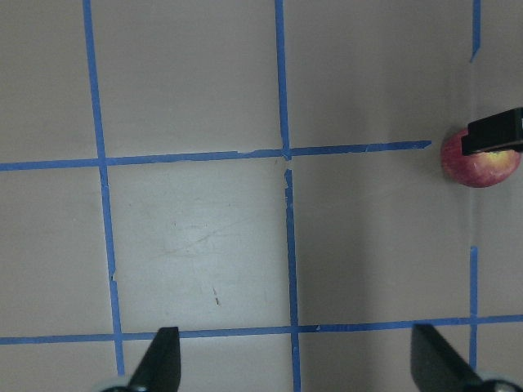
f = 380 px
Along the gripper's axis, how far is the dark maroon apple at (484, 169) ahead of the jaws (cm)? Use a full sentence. Only counting the approach direction, the dark maroon apple at (484, 169) is forward of the fingertip plane by 27.5cm.
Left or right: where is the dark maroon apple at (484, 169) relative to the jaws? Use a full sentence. Aligning the TCP with the dark maroon apple at (484, 169) requires a shift to the right.
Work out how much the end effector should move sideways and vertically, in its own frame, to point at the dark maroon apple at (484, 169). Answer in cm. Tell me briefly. Move 23.3cm right and 5.9cm up.
